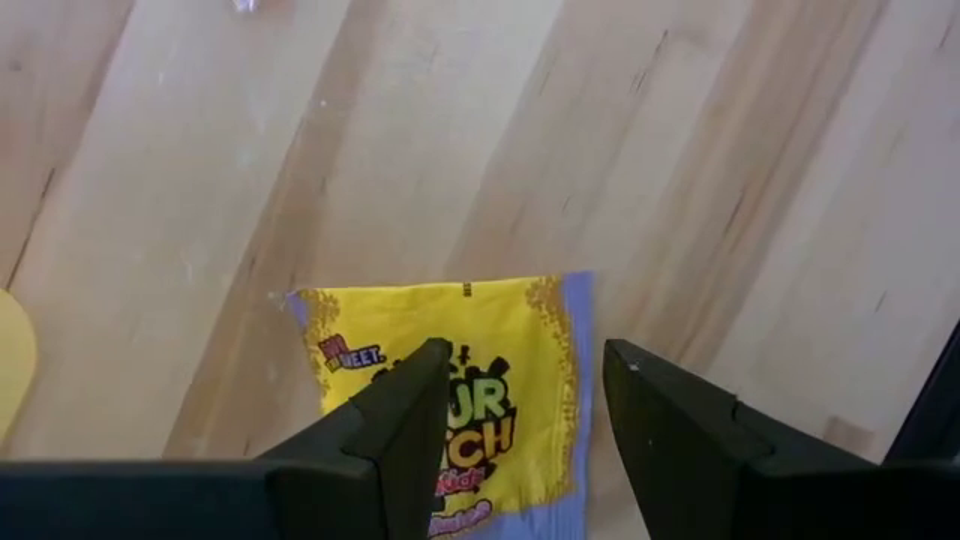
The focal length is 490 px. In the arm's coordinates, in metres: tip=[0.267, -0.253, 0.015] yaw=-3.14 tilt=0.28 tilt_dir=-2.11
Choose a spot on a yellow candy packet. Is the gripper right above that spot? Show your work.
Yellow candy packet: at (515, 323)
Where the gripper would land: (518, 345)
Offset right in the image ~ -0.001 m
Offset up in the image ~ 0.006 m
Image right, in the arm's axes = (cos(yaw), sin(yaw)) = (cos(-3.14), sin(-3.14)) = (-1.000, -0.002)
Image up, in the arm's axes = (-sin(yaw), cos(yaw)) = (0.002, -1.000)
Move = offset right * image right + offset up * image up = -0.001 * (-1.000, -0.002) + 0.006 * (0.002, -1.000) = (0.001, -0.006) m
New position = tip + move = (0.267, -0.253) + (0.001, -0.006) = (0.268, -0.259) m
Length of the move = sqrt(0.001**2 + (-0.006)**2) = 0.006 m
Lined up (within 0.02 m)? 0.006 < 0.02, so yes
